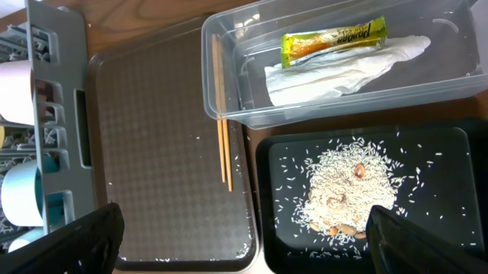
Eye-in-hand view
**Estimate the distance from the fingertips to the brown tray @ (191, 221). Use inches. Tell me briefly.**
Estimated at 13.3 inches.

